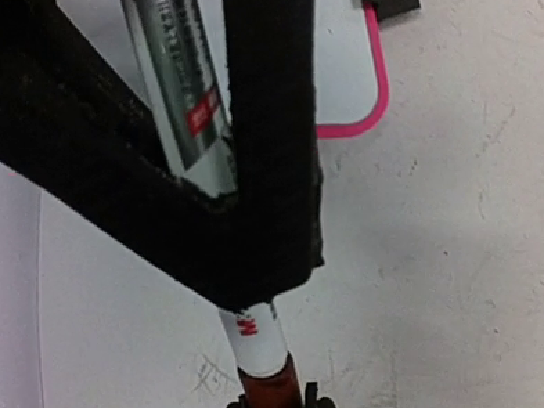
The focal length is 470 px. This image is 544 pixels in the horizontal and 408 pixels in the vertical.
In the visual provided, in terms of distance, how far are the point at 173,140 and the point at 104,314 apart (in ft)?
1.482

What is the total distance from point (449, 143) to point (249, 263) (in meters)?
0.196

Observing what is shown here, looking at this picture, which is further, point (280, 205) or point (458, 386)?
point (458, 386)

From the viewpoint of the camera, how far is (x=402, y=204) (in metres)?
0.249

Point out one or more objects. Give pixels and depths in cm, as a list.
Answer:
- marker (254, 331): 7.7 cm
- pink-framed whiteboard (341, 18): 22.7 cm
- red cap (272, 394): 8.4 cm

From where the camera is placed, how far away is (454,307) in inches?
8.95

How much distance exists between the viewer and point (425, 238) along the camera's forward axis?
240mm

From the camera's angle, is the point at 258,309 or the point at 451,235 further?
the point at 451,235

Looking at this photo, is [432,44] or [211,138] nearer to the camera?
[211,138]

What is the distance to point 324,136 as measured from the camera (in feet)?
0.717

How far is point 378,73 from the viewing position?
0.226 meters

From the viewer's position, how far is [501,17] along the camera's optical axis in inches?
8.31

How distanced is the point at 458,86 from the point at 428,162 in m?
0.044

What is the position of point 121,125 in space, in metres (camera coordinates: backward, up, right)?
(-0.072, 0.012, -0.024)

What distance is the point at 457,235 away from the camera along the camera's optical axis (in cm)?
22.8

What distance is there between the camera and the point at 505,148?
21.1 centimetres

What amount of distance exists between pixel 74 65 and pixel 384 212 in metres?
0.212

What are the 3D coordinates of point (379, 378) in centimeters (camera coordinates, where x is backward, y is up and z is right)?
(-25.5, -10.1, 6.1)
